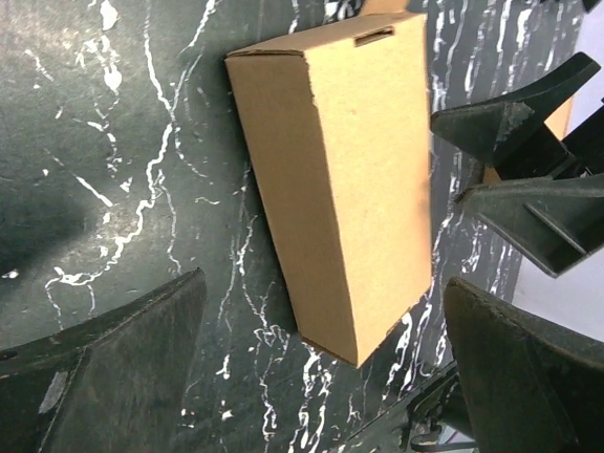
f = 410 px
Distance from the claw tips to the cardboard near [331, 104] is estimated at 0.076 meters.
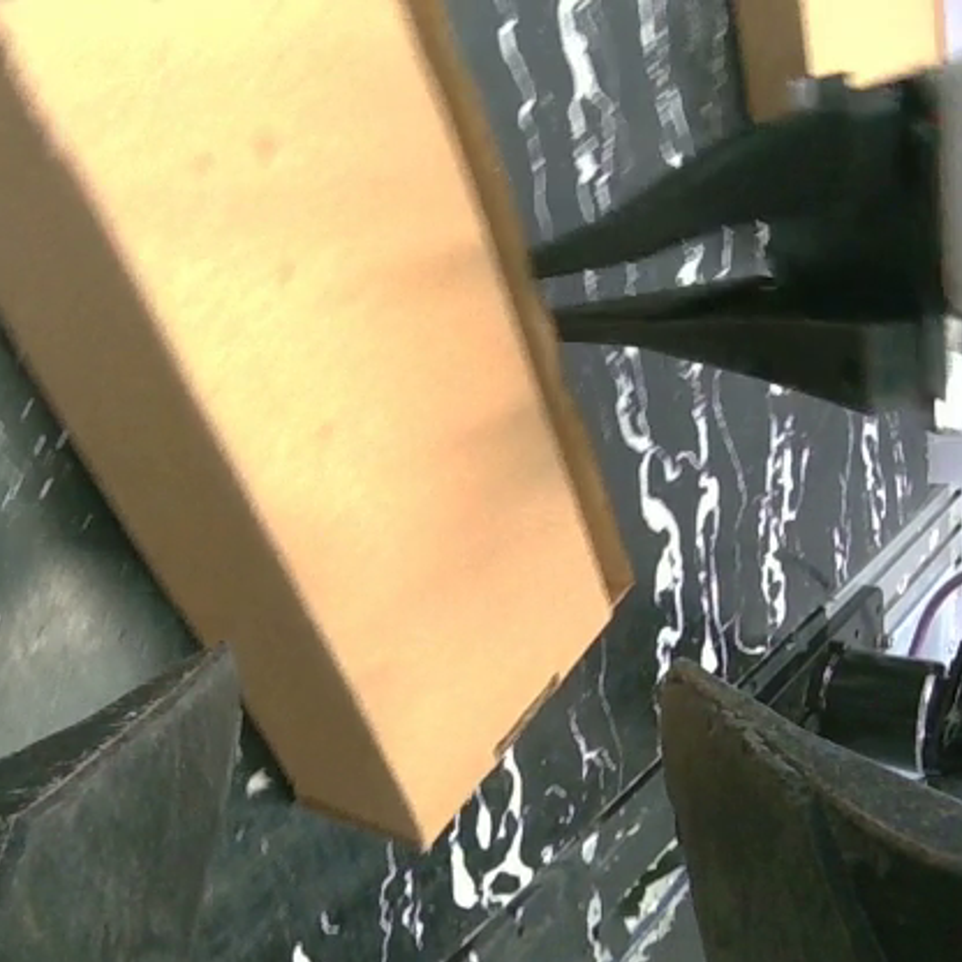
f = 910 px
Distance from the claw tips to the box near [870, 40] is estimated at 0.444 meters.
